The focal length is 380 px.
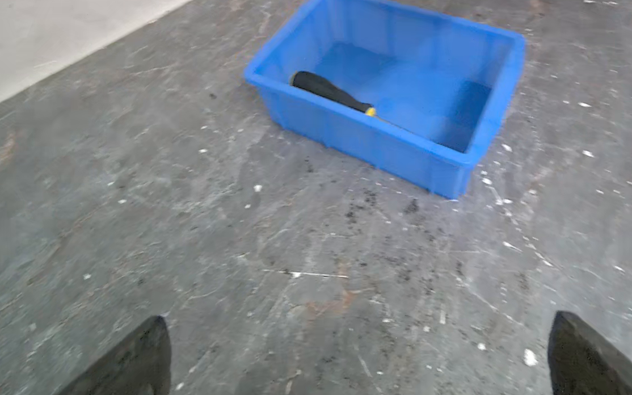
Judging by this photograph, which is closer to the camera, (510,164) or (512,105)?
(510,164)

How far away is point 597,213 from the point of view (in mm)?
262

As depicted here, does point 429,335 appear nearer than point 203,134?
Yes

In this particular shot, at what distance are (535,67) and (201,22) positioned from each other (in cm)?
40.0

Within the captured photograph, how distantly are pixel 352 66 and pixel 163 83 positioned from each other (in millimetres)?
211

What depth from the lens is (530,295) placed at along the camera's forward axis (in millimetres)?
248

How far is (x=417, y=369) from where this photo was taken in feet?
0.799

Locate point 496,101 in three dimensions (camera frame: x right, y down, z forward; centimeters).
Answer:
(13.1, -6.5, 25.6)

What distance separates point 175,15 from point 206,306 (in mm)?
379

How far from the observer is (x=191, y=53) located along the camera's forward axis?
0.449 m

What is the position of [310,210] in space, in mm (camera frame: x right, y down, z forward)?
(-3, 7, 312)

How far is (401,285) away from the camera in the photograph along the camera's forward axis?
0.269m

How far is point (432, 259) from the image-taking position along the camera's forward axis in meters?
0.272

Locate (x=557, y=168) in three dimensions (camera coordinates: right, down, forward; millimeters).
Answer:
(194, -21, 285)

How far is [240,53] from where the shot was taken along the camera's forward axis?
43.3 centimetres

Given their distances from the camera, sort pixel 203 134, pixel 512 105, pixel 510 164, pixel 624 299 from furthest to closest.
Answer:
pixel 203 134 > pixel 512 105 > pixel 510 164 > pixel 624 299

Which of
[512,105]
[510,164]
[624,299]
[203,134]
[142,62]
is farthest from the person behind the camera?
[142,62]

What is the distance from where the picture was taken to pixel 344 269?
283mm

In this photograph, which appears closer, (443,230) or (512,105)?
(443,230)

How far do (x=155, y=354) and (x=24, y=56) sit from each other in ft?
1.625

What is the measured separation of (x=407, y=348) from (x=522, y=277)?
0.089 m

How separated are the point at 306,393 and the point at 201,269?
4.44 inches

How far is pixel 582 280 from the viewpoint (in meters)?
0.244
